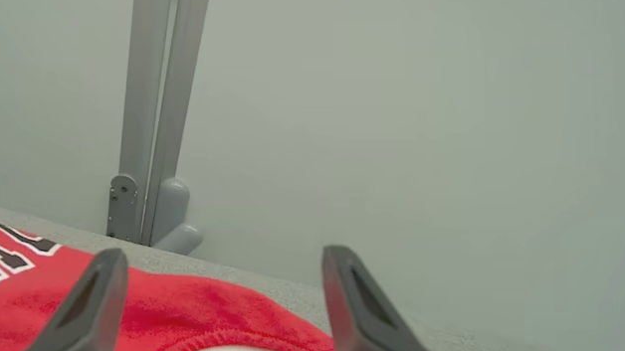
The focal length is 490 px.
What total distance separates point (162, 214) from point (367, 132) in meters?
0.280

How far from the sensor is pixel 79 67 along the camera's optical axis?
1.726 ft

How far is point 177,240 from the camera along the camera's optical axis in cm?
65.3

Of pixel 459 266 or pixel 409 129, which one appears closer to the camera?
pixel 409 129

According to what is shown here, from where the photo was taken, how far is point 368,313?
87mm

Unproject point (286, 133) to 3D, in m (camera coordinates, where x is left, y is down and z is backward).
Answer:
(0.033, -0.049, -0.598)

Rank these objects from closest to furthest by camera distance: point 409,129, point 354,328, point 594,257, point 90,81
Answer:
point 354,328 → point 90,81 → point 409,129 → point 594,257

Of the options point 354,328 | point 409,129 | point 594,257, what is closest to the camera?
point 354,328

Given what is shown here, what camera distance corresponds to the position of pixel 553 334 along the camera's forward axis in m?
0.773

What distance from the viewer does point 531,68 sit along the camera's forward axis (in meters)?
0.574

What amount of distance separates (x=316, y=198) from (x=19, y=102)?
1.273ft

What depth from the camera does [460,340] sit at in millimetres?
366

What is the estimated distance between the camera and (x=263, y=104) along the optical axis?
0.578 meters

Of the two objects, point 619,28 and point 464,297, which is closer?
point 619,28

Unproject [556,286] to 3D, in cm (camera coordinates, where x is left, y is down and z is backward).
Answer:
(-32.4, 15.3, -72.8)

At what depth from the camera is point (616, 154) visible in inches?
24.82

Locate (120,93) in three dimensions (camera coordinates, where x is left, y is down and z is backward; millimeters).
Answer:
(221, -97, -547)

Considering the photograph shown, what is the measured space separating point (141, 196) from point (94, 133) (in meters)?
0.103

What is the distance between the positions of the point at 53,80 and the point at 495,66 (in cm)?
48.5

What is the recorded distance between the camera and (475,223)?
0.671 m

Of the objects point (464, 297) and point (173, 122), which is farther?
point (464, 297)

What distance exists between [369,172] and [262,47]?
0.201m

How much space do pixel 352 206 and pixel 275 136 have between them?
139mm
